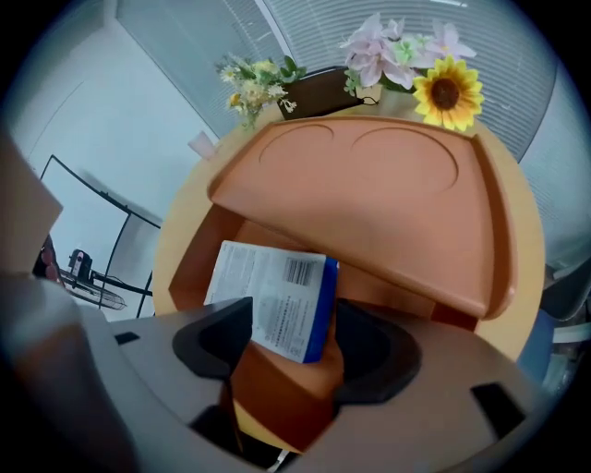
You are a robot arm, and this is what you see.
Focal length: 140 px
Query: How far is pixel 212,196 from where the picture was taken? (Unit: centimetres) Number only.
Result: 15
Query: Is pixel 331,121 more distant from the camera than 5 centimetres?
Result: Yep
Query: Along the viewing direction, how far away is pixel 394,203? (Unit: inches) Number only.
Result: 3
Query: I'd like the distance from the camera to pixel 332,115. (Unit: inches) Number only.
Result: 11
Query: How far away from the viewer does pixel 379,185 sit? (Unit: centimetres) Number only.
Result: 8
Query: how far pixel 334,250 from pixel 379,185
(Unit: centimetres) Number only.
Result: 5
